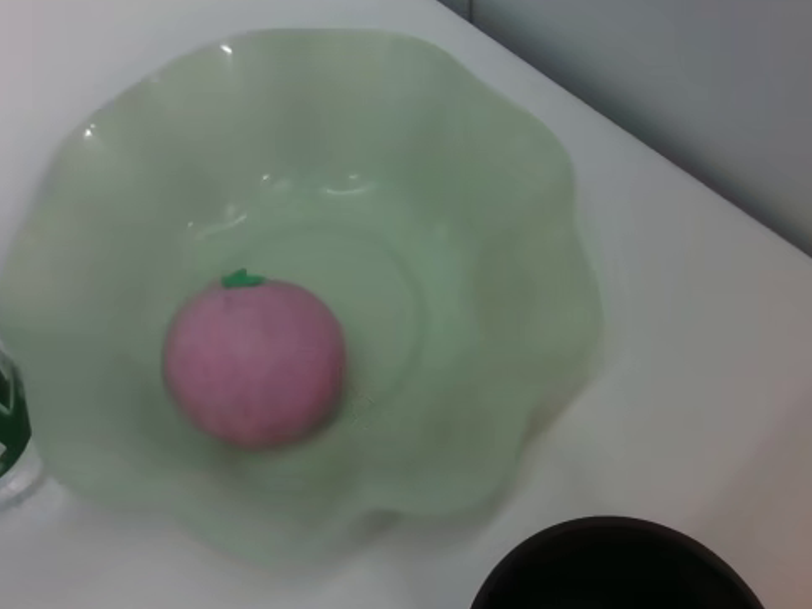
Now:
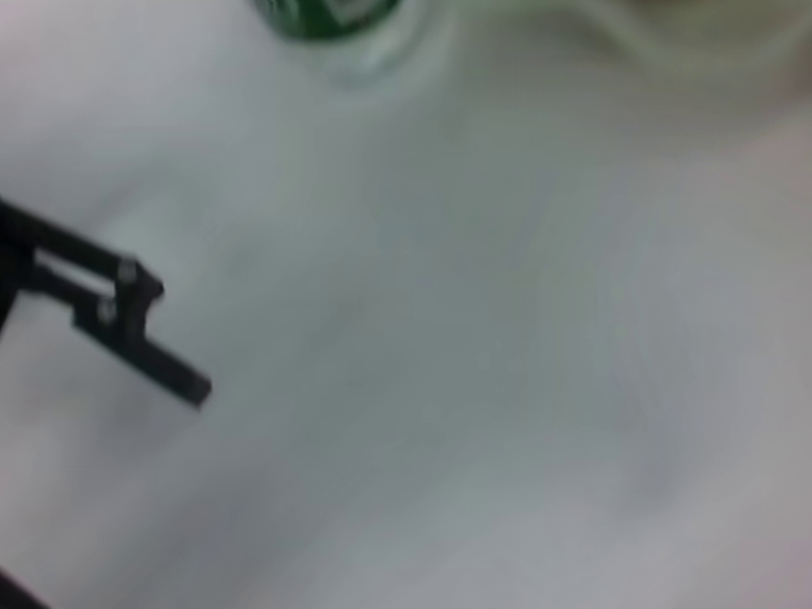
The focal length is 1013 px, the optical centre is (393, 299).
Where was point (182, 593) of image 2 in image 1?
out of view
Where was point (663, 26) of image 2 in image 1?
[256, 468]
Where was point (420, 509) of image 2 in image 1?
out of view
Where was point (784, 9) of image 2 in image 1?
[351, 457]
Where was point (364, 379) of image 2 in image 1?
out of view
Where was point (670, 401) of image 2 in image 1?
out of view
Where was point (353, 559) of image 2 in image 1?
out of view
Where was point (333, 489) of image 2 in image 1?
out of view
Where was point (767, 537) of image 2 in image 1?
out of view
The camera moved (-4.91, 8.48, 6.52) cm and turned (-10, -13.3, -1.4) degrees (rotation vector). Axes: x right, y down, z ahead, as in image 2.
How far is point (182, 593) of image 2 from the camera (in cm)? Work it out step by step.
Same point in image 1: out of view, so can't triangulate
Depth ≈ 32.4 cm
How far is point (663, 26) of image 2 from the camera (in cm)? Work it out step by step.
Same point in image 1: (256, 468)
Lens distortion: small
Corrected for the turn = (256, 468) rotated by (10, 13.3, 1.4) degrees = (491, 288)
Shift in y = 288 - 26 = 262 px
Pixels from centre = 288 - 299 = -11 px
Depth = (focal length × move down - pixels from centre × move ahead) / shift = (1013 × 8.48 - (-11) × 6.52) / 262 = (8590.24 - (-71.72)) / 262 = 8661.96 / 262 = 33.1 cm
